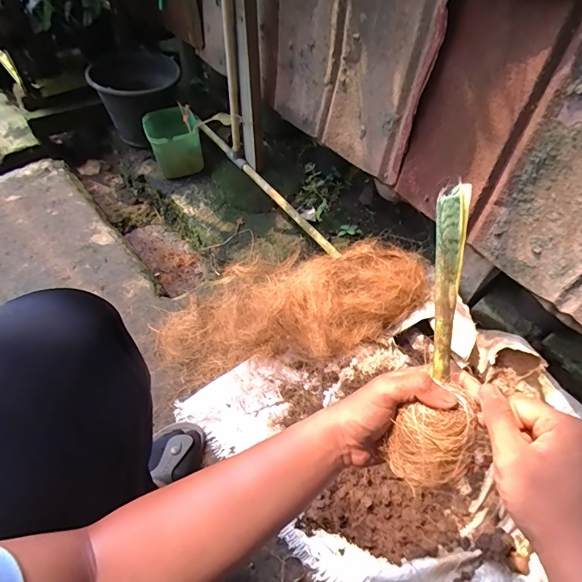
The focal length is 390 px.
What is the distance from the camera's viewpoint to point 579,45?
48.2cm

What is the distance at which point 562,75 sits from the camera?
20.02 inches

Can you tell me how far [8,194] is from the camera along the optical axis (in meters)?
1.182

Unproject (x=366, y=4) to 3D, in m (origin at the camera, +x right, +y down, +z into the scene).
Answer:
(0.134, -0.506, 0.689)

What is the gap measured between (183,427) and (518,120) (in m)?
0.773

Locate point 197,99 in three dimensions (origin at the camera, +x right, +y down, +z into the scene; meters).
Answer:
(-0.338, -0.692, 1.406)

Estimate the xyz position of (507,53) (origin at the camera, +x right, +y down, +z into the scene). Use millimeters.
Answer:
(310, -341, 559)

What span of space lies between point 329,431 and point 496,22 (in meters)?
0.592

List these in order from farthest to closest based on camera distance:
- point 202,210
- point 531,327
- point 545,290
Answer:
point 202,210 > point 531,327 > point 545,290

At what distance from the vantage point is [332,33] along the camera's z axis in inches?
30.08

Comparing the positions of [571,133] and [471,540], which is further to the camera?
[471,540]

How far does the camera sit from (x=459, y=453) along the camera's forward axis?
32.5 cm

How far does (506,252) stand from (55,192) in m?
1.240

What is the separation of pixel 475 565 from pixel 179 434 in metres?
0.550

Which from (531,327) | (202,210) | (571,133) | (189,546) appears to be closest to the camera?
(189,546)

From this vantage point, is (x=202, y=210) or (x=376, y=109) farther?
(x=202, y=210)

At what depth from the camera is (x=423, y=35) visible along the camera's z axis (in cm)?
62.4

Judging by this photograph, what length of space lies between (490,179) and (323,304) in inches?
15.07

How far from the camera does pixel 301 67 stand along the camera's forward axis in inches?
34.49

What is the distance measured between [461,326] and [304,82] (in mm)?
649

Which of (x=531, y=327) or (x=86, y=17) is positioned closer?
(x=531, y=327)

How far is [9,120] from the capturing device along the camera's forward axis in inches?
55.79

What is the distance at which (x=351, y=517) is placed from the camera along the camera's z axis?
0.671 m
